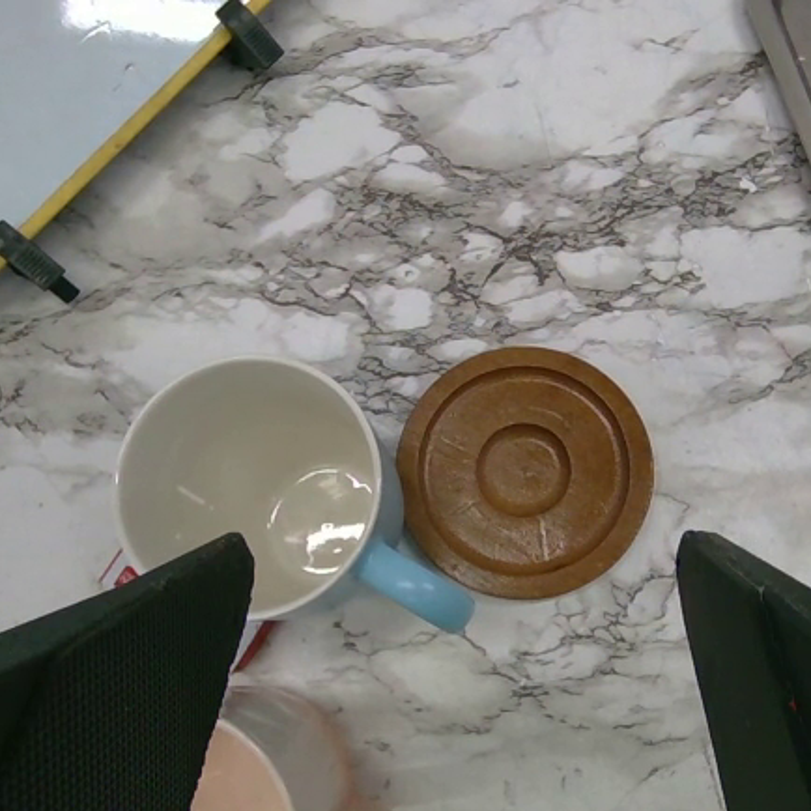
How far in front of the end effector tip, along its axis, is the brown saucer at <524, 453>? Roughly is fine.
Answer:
0.12 m
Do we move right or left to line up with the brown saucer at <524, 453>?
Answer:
Right
